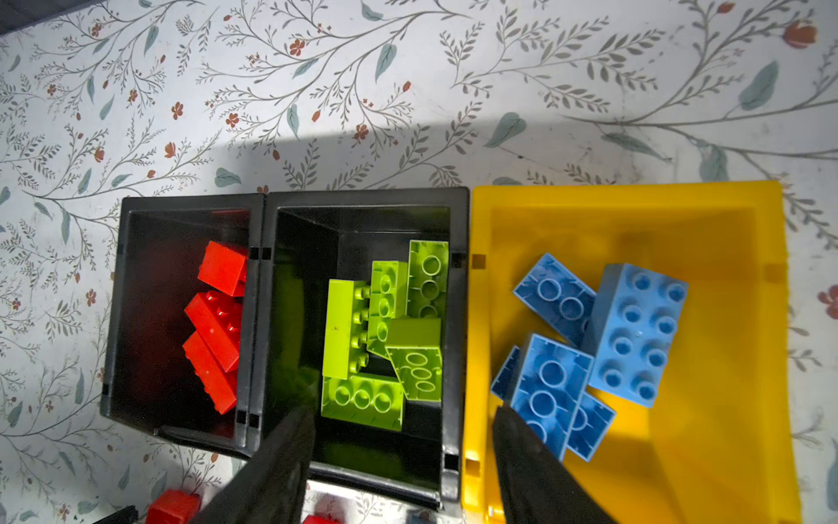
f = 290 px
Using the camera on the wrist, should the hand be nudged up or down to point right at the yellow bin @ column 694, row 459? Down.
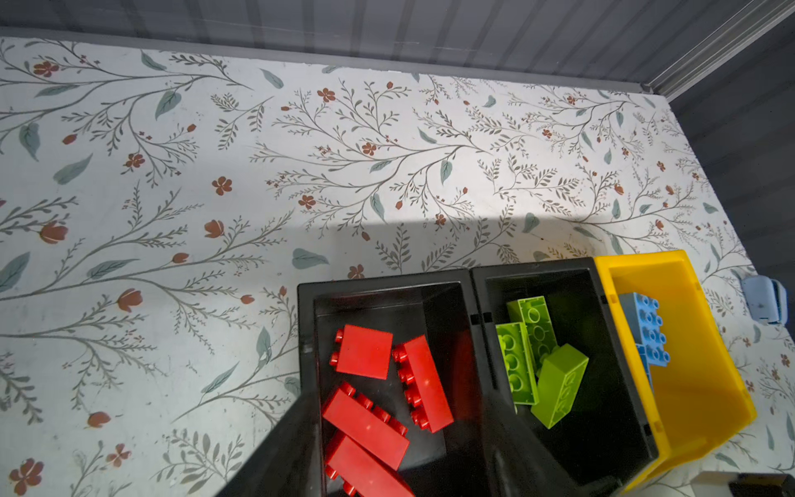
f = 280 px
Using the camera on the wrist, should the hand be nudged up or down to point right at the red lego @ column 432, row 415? Down.
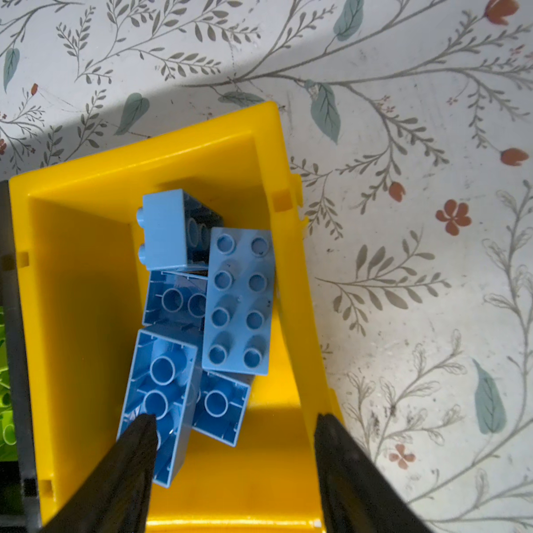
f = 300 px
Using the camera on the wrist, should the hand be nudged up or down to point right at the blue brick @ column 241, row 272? Up.
